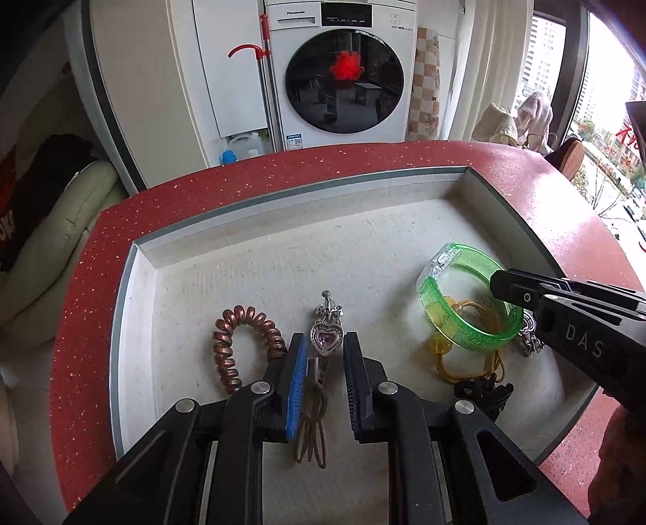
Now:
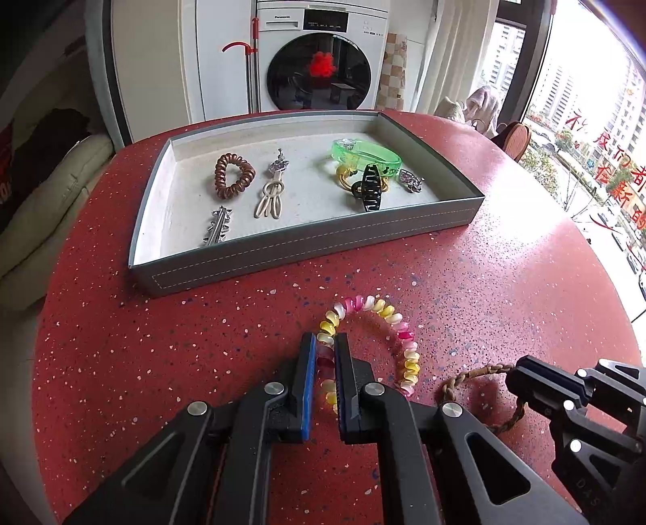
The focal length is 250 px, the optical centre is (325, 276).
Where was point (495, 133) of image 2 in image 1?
[548, 149]
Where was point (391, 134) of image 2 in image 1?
[487, 210]
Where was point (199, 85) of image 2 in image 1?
[208, 94]
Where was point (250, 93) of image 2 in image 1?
[267, 102]
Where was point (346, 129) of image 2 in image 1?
[420, 196]
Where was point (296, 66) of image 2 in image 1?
[318, 68]
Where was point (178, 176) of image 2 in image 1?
[156, 314]
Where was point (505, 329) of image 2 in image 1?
out of view
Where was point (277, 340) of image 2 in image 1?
out of view
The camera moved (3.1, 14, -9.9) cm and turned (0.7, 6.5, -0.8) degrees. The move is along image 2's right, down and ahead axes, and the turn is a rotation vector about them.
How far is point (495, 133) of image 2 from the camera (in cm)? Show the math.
In image 1: (548, 149)
Lens distortion: too large to triangulate
Depth ≈ 69.6 cm
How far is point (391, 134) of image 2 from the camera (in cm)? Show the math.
In image 1: (487, 210)
Lens distortion: too large to triangulate
Depth ≈ 29.2 cm
